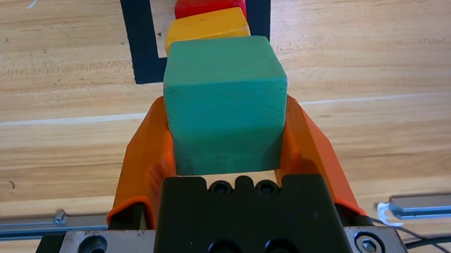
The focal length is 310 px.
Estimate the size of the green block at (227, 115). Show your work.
Real size ≈ 5.2 cm
Edges: (222, 39), (231, 171)
Size in the image = √((231 − 222)² + (171 − 39)²) = 132 px
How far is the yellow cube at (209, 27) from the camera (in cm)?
14.9
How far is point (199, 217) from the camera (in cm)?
7.0
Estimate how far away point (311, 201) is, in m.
0.073
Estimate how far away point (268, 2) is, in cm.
21.2
